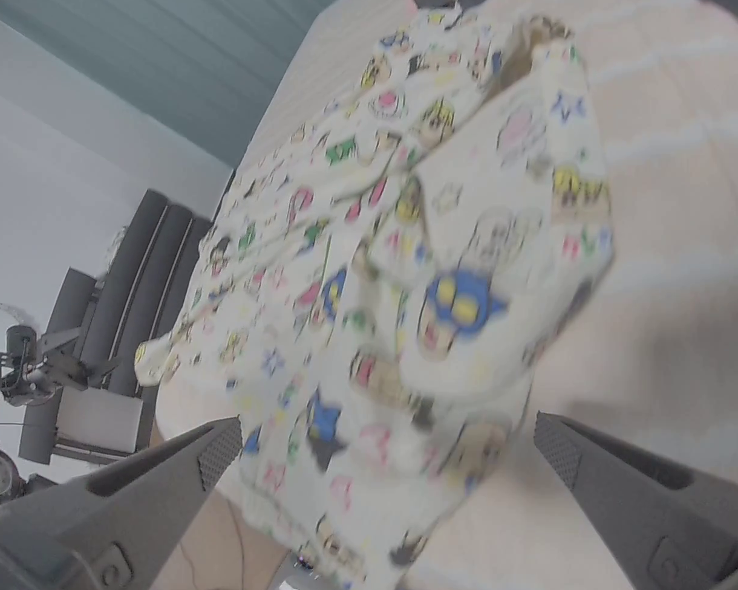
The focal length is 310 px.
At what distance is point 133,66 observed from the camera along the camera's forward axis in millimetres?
1276

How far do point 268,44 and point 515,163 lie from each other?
1.774m

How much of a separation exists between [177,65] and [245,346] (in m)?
1.960

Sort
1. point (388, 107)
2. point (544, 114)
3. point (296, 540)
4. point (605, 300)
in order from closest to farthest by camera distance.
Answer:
point (605, 300)
point (544, 114)
point (296, 540)
point (388, 107)

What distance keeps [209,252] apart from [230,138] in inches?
75.35

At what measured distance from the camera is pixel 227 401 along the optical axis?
0.958 ft

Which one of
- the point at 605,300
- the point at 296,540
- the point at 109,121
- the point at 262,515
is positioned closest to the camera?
the point at 605,300

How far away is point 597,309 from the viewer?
0.401ft

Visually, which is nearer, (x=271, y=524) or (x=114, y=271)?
(x=271, y=524)

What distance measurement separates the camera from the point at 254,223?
40.0 centimetres

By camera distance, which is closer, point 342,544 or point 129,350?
point 342,544

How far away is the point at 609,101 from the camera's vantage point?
0.142m

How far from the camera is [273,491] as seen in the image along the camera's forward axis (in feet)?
0.717

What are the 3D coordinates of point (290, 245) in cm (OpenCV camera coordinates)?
(-7.7, -4.7, 30.1)

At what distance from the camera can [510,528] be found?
116 mm

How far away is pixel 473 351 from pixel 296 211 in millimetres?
263

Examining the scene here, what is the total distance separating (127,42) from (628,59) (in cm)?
219.7

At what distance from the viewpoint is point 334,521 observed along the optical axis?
176 millimetres

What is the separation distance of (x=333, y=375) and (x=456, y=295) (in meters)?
0.098

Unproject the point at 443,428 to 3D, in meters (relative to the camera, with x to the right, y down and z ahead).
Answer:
(0.037, 0.068, 0.150)

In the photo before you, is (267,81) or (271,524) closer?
(271,524)

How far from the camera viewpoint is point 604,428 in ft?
0.347

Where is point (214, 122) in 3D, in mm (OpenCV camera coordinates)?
(-1035, -1116, 1759)
